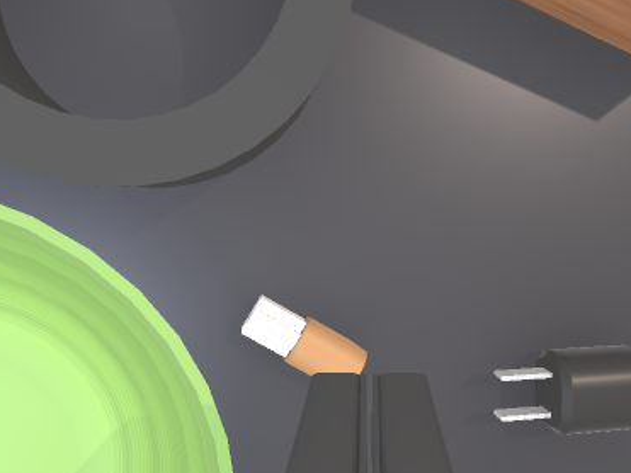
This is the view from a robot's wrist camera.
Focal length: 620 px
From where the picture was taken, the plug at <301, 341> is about seven inches away.
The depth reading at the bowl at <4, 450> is seven inches.
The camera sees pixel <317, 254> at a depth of seven inches.
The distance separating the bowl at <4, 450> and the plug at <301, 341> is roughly four inches.
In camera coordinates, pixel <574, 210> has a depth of eight inches.
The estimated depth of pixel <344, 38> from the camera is seven inches.
